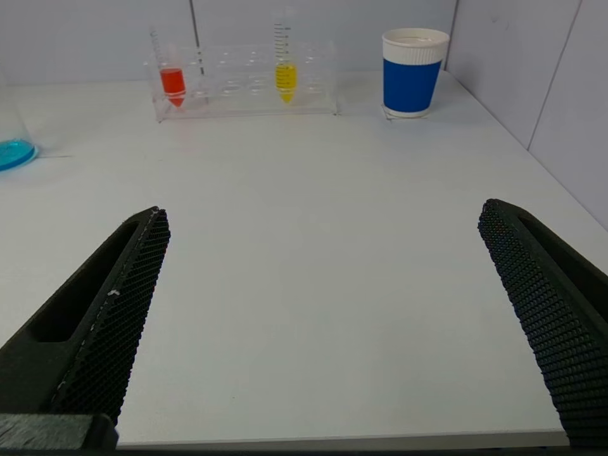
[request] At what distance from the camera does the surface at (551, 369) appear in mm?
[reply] About 90 mm
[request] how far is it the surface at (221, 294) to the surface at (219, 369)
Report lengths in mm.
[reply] About 61 mm
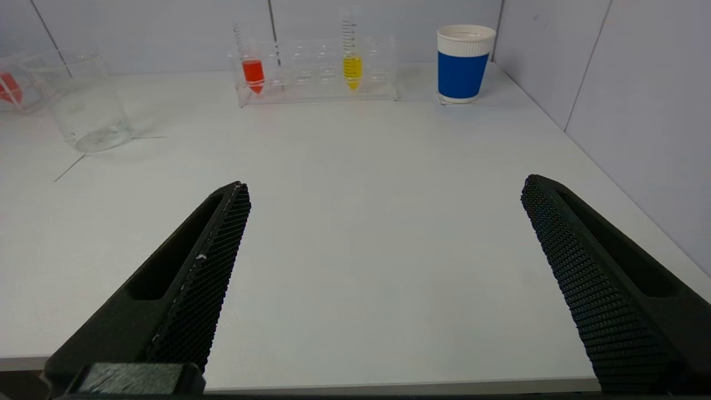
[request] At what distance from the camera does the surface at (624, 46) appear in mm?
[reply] About 346 mm
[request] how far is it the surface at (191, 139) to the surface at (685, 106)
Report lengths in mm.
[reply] About 506 mm
